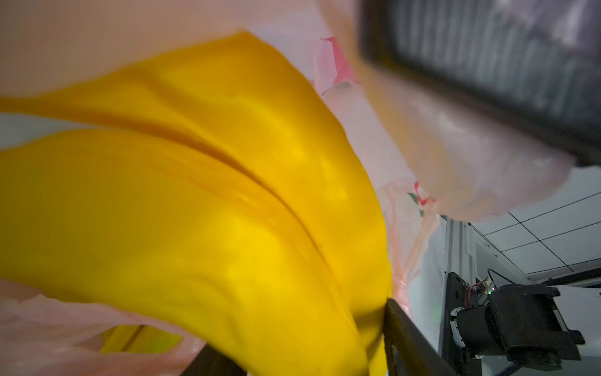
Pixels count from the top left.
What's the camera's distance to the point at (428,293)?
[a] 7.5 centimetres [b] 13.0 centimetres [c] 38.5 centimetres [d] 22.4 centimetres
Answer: c
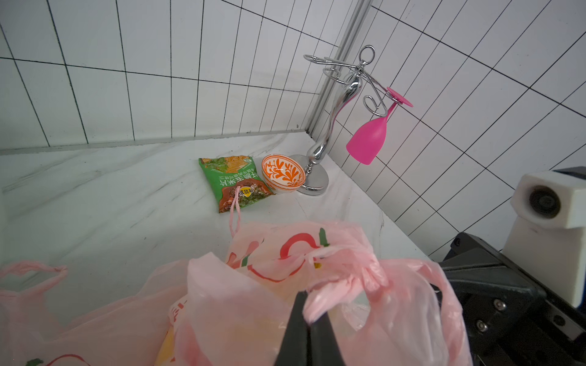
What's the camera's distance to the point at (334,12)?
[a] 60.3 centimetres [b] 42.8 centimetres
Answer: a
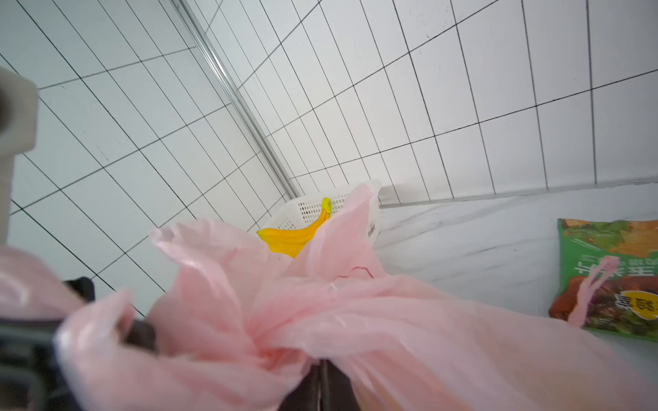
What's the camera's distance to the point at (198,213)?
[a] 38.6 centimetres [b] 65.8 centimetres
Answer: b
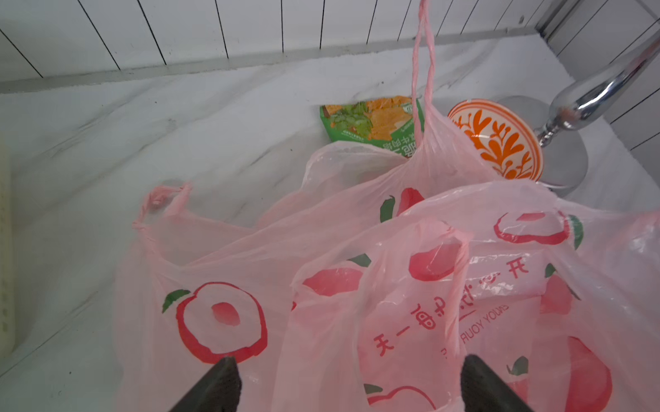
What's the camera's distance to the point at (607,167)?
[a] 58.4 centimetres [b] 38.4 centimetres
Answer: b
